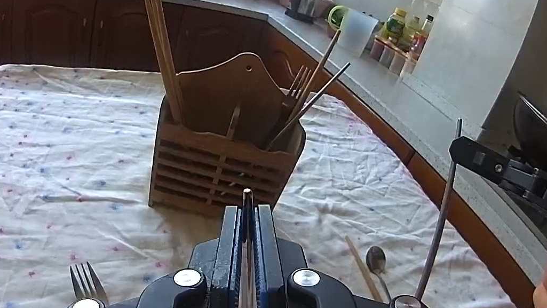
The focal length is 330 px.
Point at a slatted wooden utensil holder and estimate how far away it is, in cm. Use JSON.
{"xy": [201, 172], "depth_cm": 35.0}
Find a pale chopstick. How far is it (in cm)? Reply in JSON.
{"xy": [364, 270], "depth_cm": 37.4}
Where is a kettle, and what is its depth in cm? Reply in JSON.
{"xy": [305, 1], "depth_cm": 146.2}
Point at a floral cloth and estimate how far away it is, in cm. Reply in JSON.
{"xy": [41, 186], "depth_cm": 33.7}
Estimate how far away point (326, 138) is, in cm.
65.4
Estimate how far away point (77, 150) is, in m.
0.41
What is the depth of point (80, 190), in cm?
35.5
